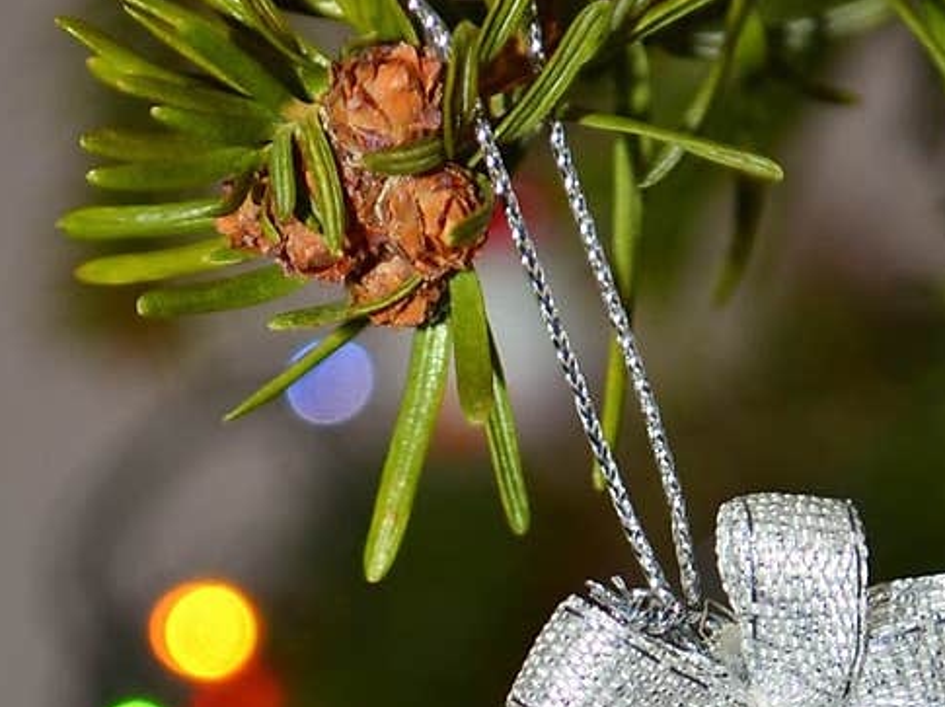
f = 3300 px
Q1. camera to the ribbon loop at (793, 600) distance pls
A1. Around 198 millimetres.

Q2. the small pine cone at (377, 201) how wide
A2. Around 14 millimetres.

